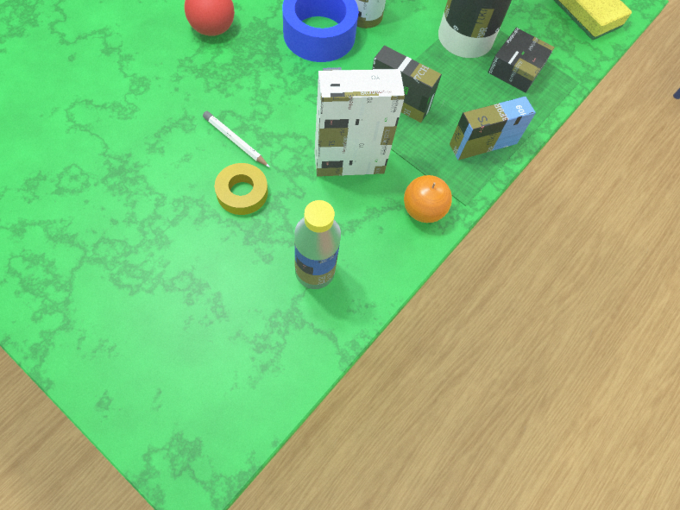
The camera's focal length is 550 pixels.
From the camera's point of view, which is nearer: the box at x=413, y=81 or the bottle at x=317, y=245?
the bottle

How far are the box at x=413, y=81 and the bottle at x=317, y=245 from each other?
around 297 millimetres

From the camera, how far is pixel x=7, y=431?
around 1419 millimetres

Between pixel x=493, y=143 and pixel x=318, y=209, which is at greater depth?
pixel x=493, y=143

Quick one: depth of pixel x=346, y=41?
around 804 millimetres

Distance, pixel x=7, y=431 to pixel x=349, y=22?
around 1339 millimetres

